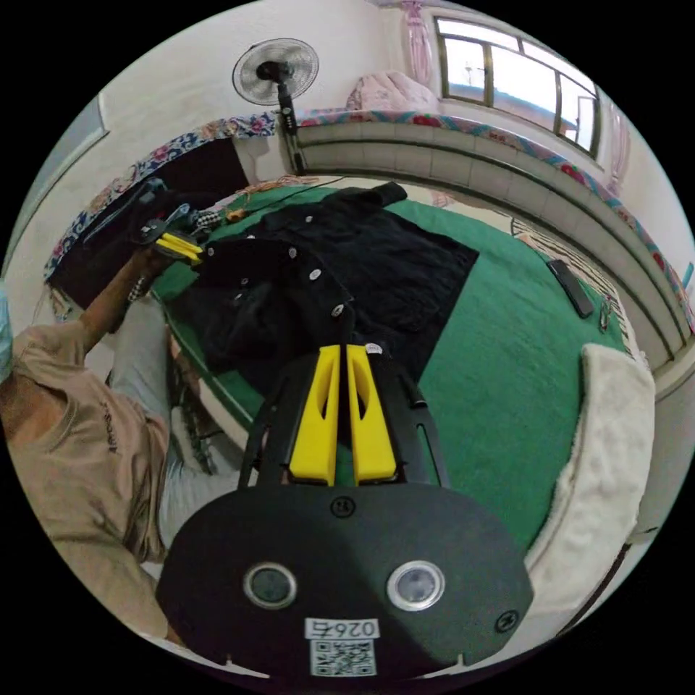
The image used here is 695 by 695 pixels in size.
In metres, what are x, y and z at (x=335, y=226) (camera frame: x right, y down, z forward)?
(-0.037, -0.336, 0.484)

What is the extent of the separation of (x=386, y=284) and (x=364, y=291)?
46 millimetres

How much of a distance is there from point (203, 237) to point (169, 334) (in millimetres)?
482

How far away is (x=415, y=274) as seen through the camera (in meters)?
0.371

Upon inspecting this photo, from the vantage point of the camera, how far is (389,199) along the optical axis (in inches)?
21.36

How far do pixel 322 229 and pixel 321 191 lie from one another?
382 mm

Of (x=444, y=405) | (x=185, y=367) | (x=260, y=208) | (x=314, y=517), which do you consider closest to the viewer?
(x=314, y=517)

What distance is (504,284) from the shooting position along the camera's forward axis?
0.357 metres

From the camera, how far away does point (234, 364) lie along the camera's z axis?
0.323 m

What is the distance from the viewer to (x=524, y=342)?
0.290m

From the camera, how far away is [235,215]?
2.211 feet

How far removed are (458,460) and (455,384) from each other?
0.109 meters

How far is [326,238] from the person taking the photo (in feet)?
1.495

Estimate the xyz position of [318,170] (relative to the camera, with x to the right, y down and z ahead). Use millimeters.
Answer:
(-247, -1432, 1218)

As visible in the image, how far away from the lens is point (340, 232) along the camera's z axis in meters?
0.463

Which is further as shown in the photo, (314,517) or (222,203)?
(222,203)

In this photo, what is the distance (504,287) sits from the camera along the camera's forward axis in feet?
1.153

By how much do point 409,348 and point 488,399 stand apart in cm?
14.6

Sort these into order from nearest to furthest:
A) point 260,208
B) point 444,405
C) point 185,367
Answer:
point 444,405 < point 185,367 < point 260,208

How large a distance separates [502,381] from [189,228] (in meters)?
1.080

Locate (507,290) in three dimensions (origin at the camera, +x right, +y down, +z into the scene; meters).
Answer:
(0.339, -0.132, 0.348)

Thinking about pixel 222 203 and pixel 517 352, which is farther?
pixel 222 203
